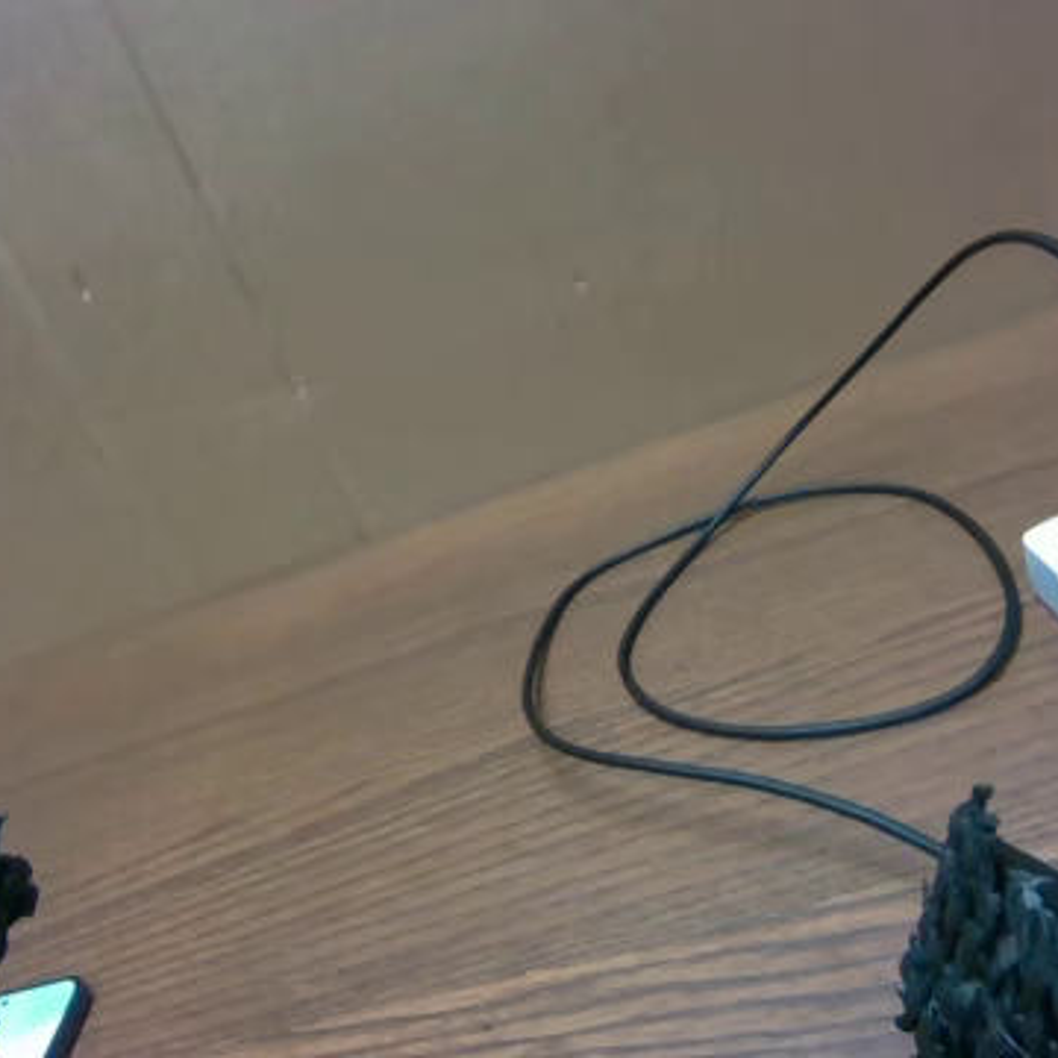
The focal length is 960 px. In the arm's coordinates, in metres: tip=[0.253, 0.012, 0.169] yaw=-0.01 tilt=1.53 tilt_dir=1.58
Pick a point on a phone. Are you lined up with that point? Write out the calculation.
Phone: pixel (63, 997)
Going straight down, the gripper lands: below the picture
Gap right in the picture ~ -0.243 m
Gap up in the picture ~ 0.171 m
Picture right, in the arm's axes = (cos(yaw), sin(yaw)) = (cos(-0.01), sin(-0.01)) = (1.000, -0.010)
Picture up, in the arm's axes = (-sin(yaw), cos(yaw)) = (0.010, 1.000)
Move = gap right * picture right + gap up * picture up = -0.243 * (1.000, -0.010) + 0.171 * (0.010, 1.000) = (-0.241, 0.173) m
New position = tip + move = (0.253, 0.012) + (-0.241, 0.173) = (0.012, 0.185) m
Length of the move = sqrt((-0.241)**2 + 0.173**2) = 0.297 m
Lined up (within 0.02 m)? 0.297 >= 0.02, so no
